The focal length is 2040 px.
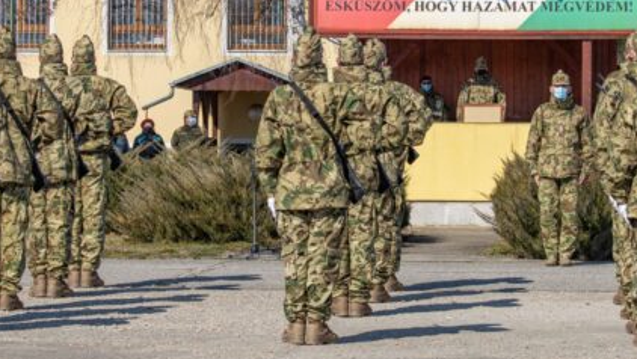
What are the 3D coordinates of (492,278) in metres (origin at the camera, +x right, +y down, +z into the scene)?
(1.56, 0.88, 18.29)

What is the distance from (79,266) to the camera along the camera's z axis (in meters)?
17.0

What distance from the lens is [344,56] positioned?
515 inches

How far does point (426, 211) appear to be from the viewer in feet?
89.9

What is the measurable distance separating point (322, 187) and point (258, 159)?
442mm

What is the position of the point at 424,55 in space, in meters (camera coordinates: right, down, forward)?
(1.67, -1.95, 32.00)

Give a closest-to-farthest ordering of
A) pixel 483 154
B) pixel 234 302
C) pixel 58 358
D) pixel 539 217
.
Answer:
pixel 58 358
pixel 234 302
pixel 539 217
pixel 483 154

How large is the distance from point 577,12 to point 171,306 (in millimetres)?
13625

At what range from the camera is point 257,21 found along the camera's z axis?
38150 millimetres

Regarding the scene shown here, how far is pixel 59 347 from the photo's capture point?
12.6 metres

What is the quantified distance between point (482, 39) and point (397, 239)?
45.6 ft

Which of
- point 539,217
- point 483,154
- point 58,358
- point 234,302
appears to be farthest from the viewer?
point 483,154

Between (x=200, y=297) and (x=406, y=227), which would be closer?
(x=200, y=297)

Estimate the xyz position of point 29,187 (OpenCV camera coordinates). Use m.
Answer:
(-2.12, 0.06, 14.91)

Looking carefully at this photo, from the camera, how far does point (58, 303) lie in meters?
15.5

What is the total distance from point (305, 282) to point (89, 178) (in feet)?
14.7

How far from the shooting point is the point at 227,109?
123 feet

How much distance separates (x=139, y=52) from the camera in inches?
1516

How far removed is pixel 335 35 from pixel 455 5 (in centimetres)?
168

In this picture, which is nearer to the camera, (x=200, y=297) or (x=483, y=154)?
(x=200, y=297)

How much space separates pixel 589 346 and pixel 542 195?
7.27 metres

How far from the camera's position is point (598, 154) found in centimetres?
1293

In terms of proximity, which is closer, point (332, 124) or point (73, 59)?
point (332, 124)
